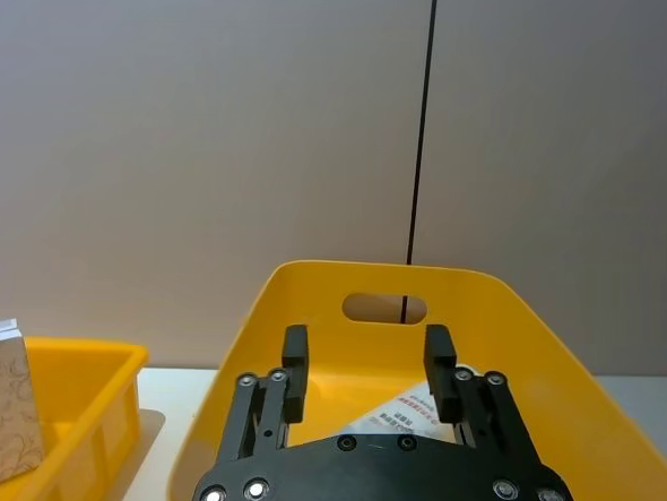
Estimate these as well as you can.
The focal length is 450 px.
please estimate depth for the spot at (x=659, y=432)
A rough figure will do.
39 cm, roughly.

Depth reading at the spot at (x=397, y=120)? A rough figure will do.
Approximately 39 cm.

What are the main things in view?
Black gripper, two yellow bins, white printed item, patterned box, pale wall

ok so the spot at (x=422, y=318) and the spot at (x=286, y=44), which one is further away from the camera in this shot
That's the spot at (x=422, y=318).

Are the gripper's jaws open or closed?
Open

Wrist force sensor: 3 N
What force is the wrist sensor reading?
3 N

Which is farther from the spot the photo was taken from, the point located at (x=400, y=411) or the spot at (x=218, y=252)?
The spot at (x=218, y=252) is further.

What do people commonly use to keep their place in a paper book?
A bookmark

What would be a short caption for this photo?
Robot gripper over a yellow bin

